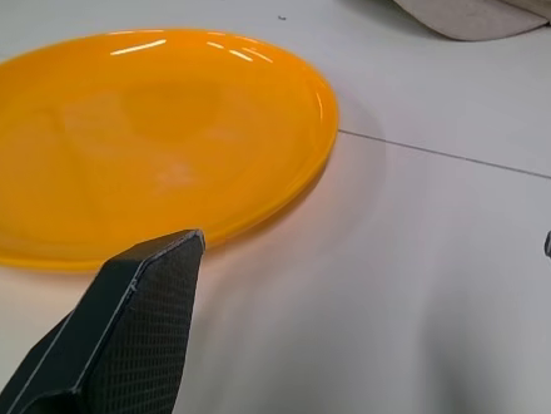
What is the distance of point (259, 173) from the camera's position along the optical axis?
238 millimetres

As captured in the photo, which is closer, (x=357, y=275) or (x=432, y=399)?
(x=432, y=399)

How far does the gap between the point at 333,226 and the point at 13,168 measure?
0.530ft

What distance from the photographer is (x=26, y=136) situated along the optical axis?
0.891ft

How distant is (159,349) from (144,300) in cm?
1.0

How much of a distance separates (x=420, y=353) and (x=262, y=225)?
87mm

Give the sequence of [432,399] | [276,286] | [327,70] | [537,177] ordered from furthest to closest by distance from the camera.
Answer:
1. [327,70]
2. [537,177]
3. [276,286]
4. [432,399]

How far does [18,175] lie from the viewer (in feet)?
0.810

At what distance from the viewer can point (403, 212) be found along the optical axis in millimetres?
228

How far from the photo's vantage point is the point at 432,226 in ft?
0.723

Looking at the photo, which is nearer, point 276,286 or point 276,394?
point 276,394

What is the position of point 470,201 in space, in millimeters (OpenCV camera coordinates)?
(94, -3, 235)

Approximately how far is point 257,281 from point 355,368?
0.052m

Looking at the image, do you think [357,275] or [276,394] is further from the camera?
[357,275]

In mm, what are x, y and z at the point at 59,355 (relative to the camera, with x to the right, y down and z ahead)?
(-27, 19, 62)

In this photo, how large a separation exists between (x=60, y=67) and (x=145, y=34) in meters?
0.055

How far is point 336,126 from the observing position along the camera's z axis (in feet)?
0.783

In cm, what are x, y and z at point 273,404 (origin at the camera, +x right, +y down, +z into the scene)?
(-0.1, 6.2, 15.4)

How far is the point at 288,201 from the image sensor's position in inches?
8.81

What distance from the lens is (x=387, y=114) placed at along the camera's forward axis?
11.64 inches

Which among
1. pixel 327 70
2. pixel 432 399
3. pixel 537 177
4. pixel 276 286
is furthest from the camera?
pixel 327 70

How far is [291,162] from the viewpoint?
240 mm

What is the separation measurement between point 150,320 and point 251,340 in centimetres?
10.3
